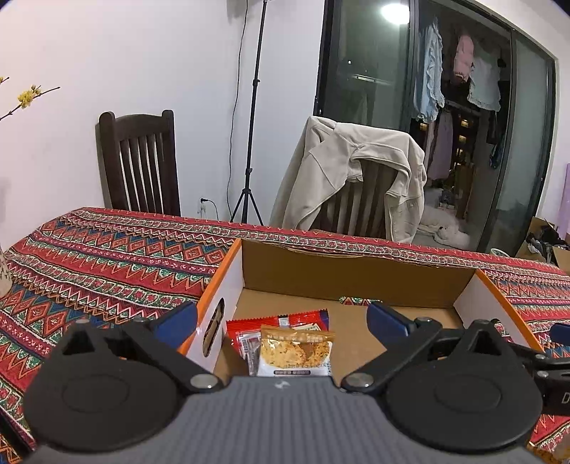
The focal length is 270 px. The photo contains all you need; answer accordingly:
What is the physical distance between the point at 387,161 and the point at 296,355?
920mm

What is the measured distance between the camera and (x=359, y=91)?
162.3 cm

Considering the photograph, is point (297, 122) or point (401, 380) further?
point (297, 122)

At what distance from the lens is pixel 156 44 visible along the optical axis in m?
0.67

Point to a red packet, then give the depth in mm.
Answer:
(303, 319), 252 mm

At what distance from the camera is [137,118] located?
667mm

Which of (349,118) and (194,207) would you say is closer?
(194,207)

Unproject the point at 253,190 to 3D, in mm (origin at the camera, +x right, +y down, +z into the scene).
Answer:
(-192, -303, 1693)

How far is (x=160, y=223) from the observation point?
48.2 cm

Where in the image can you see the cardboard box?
[356, 271]

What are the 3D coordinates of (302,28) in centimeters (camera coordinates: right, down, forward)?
(12.1, -133.6, 131.3)

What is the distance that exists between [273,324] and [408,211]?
36.48 inches

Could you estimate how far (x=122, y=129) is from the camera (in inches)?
23.57

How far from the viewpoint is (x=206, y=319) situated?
20.1 cm

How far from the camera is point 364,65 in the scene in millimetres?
1533

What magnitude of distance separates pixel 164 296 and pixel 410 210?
38.38 inches

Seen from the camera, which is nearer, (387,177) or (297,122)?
(387,177)

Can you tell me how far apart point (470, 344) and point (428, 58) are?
2645 mm

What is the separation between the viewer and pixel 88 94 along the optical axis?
45.8 cm

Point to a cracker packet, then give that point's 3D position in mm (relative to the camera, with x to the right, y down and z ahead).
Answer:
(295, 353), at (9, 88, 190)
